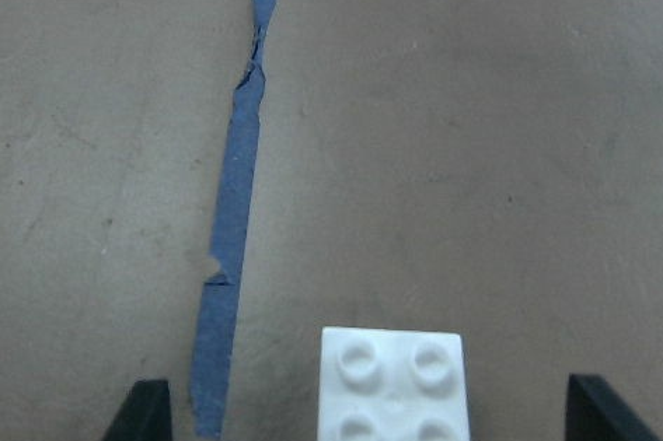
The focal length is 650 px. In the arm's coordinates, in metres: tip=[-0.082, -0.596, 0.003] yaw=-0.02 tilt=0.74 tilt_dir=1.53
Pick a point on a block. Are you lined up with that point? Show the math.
Block: at (393, 424)
Where the gripper would land, going straight down: (366, 398)
Offset right in the picture ≈ 0.003 m
Offset up in the picture ≈ -0.012 m
Picture right, in the arm's axes = (cos(yaw), sin(yaw)) = (cos(-0.02), sin(-0.02)) = (1.000, -0.020)
Picture up, in the arm's axes = (-sin(yaw), cos(yaw)) = (0.020, 1.000)
Move = offset right · picture right + offset up · picture up = 0.003 · (1.000, -0.020) + (-0.012) · (0.020, 1.000) = (0.003, -0.012) m
Target = tip + move = (-0.082, -0.596) + (0.003, -0.012) = (-0.079, -0.608) m
Distance to move = √(0.003² + (-0.012)²) = 0.012 m
Lined up (within 0.02 m)? 0.012 < 0.02, so yes
